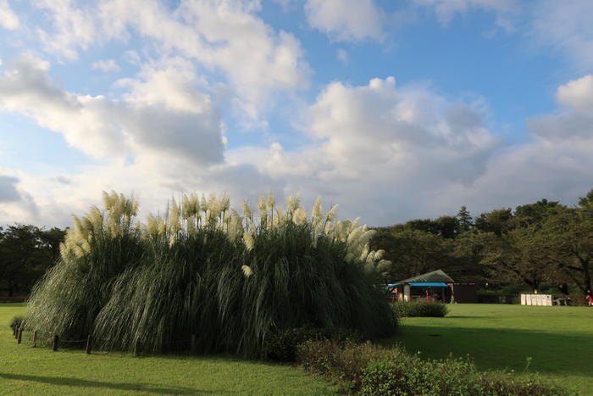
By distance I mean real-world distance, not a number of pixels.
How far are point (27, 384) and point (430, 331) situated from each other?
8.53 metres

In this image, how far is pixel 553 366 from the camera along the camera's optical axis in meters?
6.56

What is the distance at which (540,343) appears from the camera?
346 inches

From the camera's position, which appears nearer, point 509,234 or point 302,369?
point 302,369

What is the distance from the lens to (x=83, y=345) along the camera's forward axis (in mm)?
7316

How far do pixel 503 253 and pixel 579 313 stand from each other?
21.6 m

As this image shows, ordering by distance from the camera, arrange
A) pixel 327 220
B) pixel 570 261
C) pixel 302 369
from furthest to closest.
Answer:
pixel 570 261 > pixel 327 220 > pixel 302 369

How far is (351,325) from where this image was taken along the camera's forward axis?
24.0 feet

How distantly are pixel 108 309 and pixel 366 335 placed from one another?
170 inches

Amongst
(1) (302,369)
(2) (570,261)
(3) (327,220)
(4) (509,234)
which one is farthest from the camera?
(4) (509,234)

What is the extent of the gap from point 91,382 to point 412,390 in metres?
3.67

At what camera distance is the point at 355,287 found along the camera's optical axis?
753 centimetres

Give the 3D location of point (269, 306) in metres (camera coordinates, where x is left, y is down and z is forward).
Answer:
(0.41, 1.67, 6.74)

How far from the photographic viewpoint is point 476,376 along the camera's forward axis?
4590 mm

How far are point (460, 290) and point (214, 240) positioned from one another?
34.8m

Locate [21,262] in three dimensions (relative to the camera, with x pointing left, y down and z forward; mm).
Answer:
(24289, 5689, 38562)

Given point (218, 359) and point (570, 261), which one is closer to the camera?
point (218, 359)

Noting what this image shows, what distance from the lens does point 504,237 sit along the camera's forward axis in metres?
43.5

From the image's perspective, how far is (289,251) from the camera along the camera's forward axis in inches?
290

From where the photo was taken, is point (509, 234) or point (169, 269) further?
point (509, 234)

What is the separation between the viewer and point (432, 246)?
152 ft

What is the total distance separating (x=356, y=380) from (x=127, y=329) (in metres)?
3.86

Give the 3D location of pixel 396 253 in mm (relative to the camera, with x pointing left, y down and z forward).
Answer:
(-10573, 5889, 45969)
